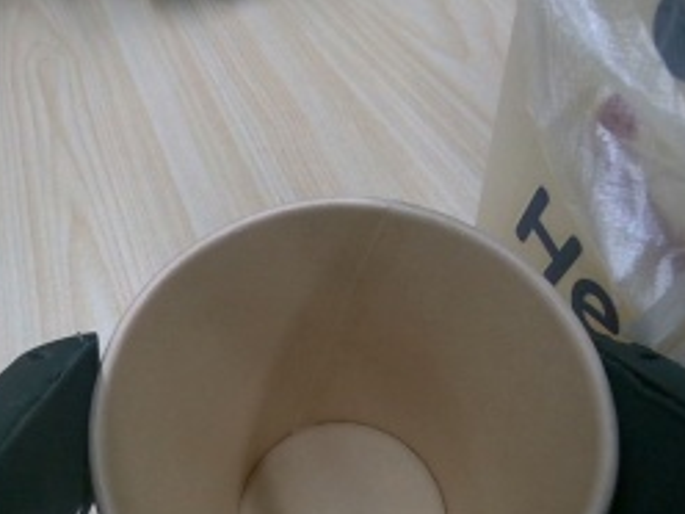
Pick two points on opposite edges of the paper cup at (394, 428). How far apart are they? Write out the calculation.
True size ≈ 7.2 cm
Endpoints: (92, 428), (614, 428)
Size in pixels = 614 - 92 = 522 px
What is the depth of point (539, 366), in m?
0.093
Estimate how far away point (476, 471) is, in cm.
12.3
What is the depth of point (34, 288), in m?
0.209
